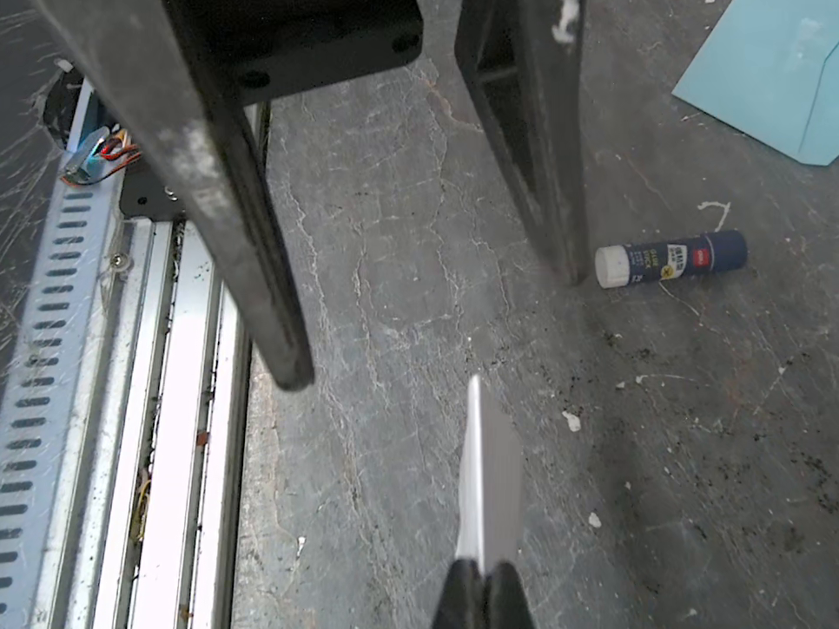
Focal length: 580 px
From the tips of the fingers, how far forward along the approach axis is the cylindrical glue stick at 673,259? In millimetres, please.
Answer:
273
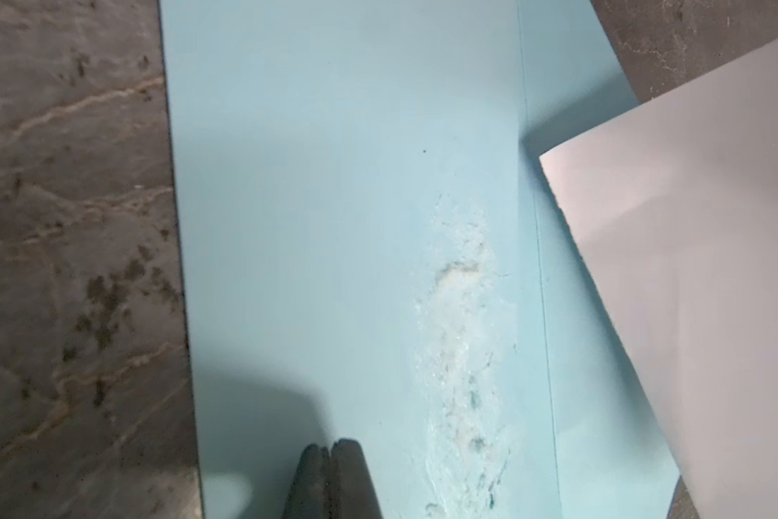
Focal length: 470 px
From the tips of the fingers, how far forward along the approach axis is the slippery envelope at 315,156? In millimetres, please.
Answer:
33
